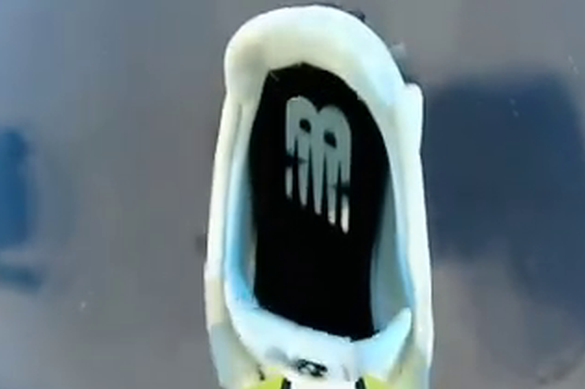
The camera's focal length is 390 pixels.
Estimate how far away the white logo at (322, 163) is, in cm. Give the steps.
Real span ≈ 2.4 cm
Opposite edges: (293, 163), (348, 163)
Span in the image = 348 − 293 = 55 px
Depth = focal length × real span ÷ span in the image = 390 × 2.4 ÷ 55 = 17.0 cm
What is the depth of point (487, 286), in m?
0.215
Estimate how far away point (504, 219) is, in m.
0.208
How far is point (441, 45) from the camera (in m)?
0.194
